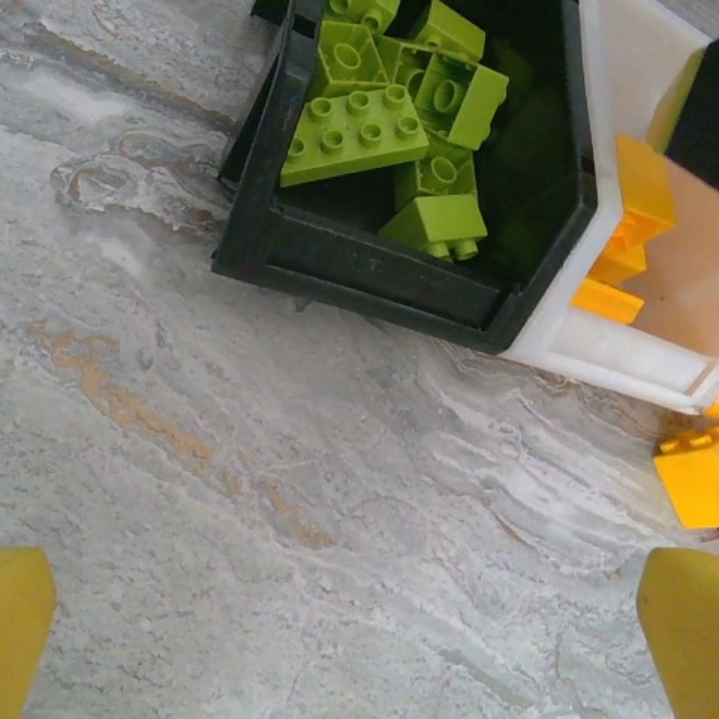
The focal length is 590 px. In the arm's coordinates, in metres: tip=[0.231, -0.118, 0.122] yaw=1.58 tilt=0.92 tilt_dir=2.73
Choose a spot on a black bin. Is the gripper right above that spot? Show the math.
Black bin: pixel (360, 285)
Going straight down, the gripper lands at: (184, 583)
Offset right in the picture ≈ 0.045 m
Offset up in the picture ≈ 0.098 m
Picture right, in the arm's axes = (cos(yaw), sin(yaw)) = (cos(1.58), sin(1.58)) = (-0.009, 1.000)
Picture up, in the arm's axes = (-sin(yaw), cos(yaw)) = (-1.000, -0.009)
Move = offset right × picture right + offset up × picture up = 0.045 × (-0.009, 1.000) + 0.098 × (-1.000, -0.009) = (-0.098, 0.044) m
Target = tip + move = (0.231, -0.118) + (-0.098, 0.044) = (0.133, -0.074) m
Length of the move = √((-0.098)² + 0.044²) = 0.107 m
Lined up (within 0.02 m)? 0.107 ≥ 0.02, so no
